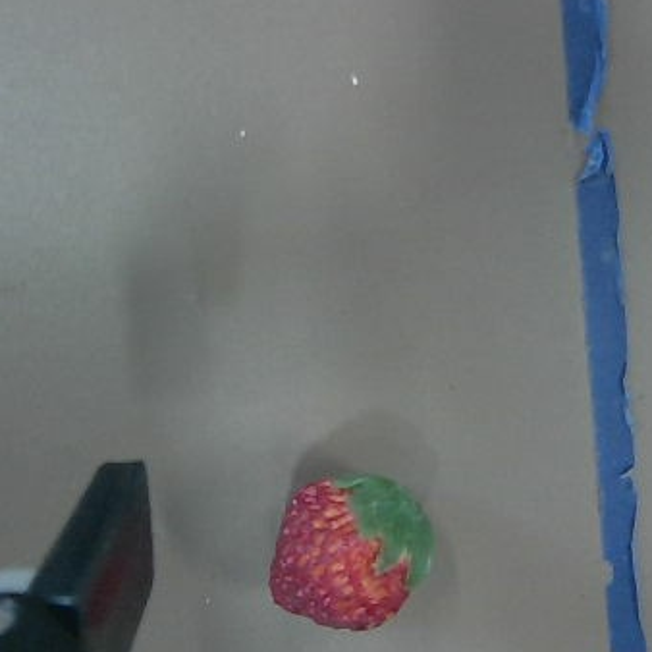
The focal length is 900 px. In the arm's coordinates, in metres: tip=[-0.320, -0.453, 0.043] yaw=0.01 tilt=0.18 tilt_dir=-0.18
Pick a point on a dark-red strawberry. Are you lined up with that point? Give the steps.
Dark-red strawberry: pixel (352, 554)
Spot straight below the gripper: (372, 391)
Gap right in the image: about -0.009 m
Gap up in the image: about -0.025 m
Image right, in the arm's axes = (cos(yaw), sin(yaw)) = (cos(0.01), sin(0.01)) = (1.000, 0.010)
Image up, in the arm's axes = (-sin(yaw), cos(yaw)) = (-0.010, 1.000)
Move = gap right * image right + gap up * image up = -0.009 * (1.000, 0.010) + (-0.025) * (-0.010, 1.000) = (-0.009, -0.025) m
New position = tip + move = (-0.320, -0.453) + (-0.009, -0.025) = (-0.329, -0.478) m
Length of the move = sqrt((-0.009)^2 + (-0.025)^2) = 0.027 m
Lined up (within 0.02 m)? 0.027 >= 0.02, so no
